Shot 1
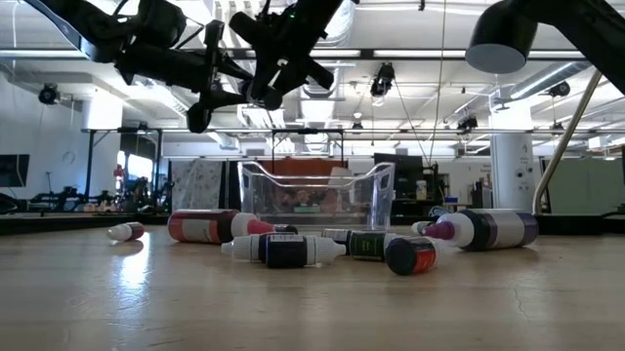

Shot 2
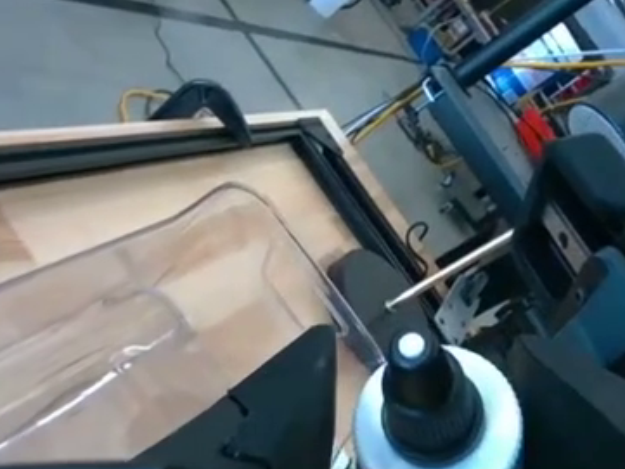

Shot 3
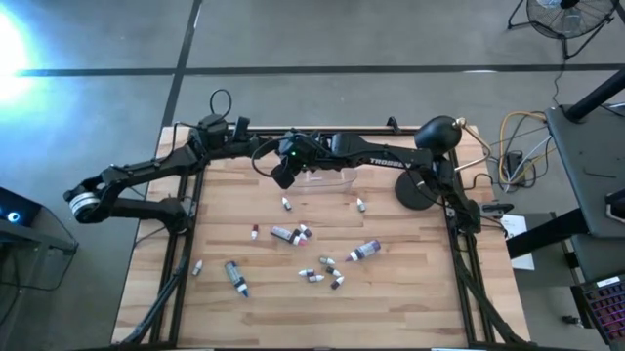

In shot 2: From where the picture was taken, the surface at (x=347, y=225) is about 0.677m away.
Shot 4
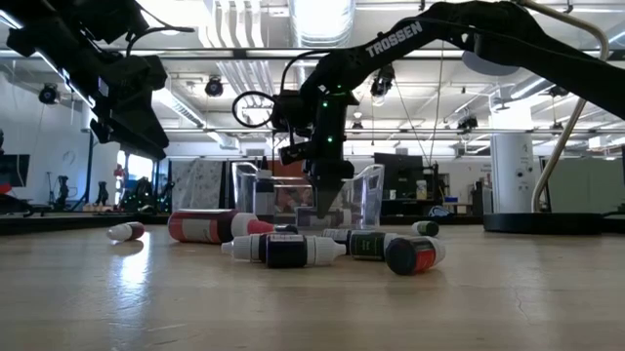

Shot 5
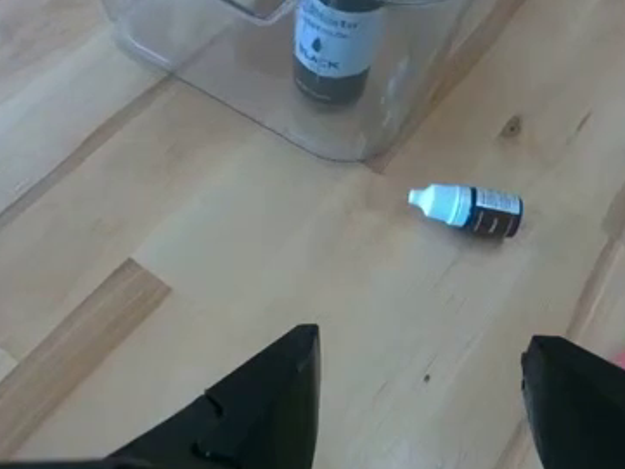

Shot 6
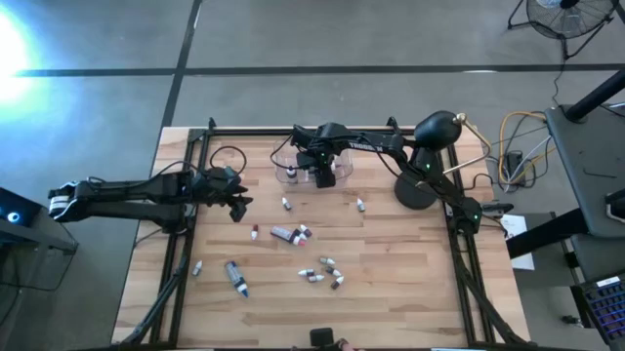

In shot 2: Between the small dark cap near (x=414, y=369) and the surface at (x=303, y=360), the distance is 0.018m.
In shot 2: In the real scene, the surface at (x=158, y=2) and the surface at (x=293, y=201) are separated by 2.085m, point to point.
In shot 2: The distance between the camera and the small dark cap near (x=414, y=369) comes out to 0.079m.
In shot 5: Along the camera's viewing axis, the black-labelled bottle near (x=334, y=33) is 0.207m out.
